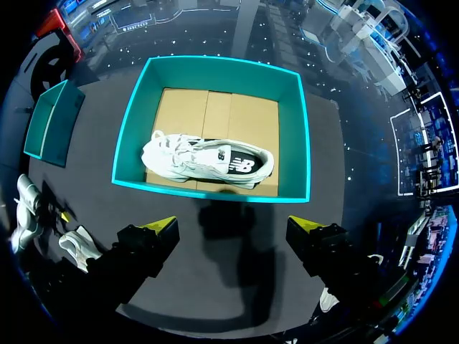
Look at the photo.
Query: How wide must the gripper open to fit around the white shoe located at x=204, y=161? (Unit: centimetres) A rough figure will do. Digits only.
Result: 8
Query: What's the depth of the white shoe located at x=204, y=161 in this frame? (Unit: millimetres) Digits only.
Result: 279
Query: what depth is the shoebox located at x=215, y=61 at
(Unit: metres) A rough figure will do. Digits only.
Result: 0.29
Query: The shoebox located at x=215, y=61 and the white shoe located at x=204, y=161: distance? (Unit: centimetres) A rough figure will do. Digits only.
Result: 23
